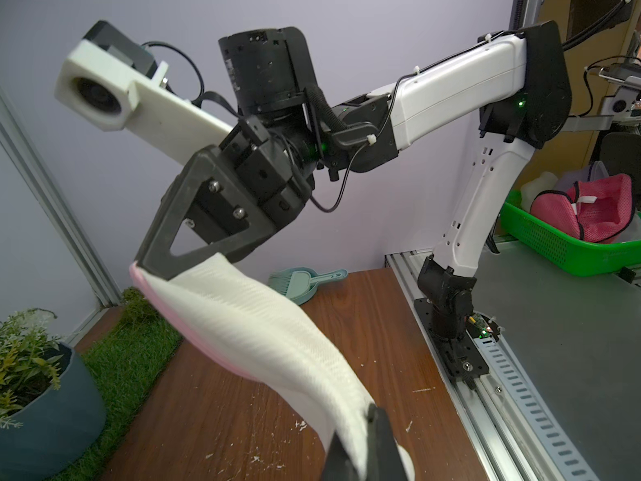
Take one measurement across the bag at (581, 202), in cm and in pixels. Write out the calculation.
Real span ≈ 13.4 cm
Edges: (578, 181), (588, 241)
Apparent span = √((588 - 578)² + (241 - 181)²) = 61 px
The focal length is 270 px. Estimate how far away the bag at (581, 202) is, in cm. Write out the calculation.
Distance = focal length · real span / apparent span = 270 · 13.4 / 61 = 59.3 cm
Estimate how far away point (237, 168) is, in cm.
18.8
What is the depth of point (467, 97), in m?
0.310
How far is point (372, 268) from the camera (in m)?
0.721
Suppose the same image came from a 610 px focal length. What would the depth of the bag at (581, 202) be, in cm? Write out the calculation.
Distance = focal length · real span / apparent span = 610 · 13.4 / 61 = 134.0 cm
